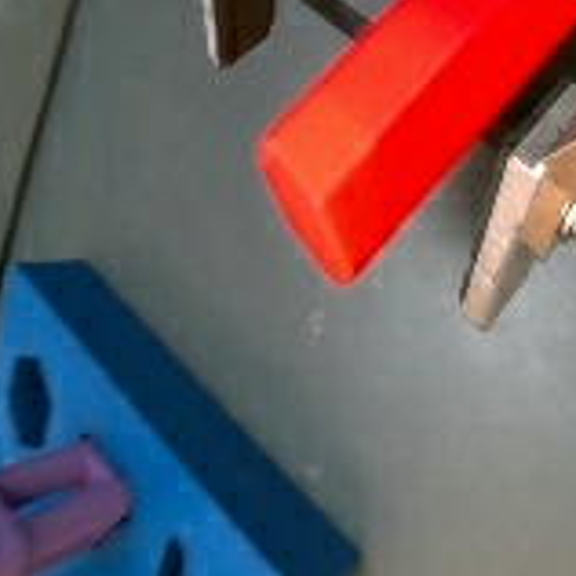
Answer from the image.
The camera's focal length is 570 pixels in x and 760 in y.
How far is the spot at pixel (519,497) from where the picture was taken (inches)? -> It's 9.2 in away.
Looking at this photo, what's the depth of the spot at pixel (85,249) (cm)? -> Somewhere near 37.9 cm.
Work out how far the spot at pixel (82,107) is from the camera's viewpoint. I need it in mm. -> Depth: 375 mm.
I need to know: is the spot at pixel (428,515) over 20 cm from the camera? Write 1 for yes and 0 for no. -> 1
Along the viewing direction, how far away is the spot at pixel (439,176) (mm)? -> About 154 mm from the camera.
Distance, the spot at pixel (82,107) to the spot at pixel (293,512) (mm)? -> roughly 238 mm
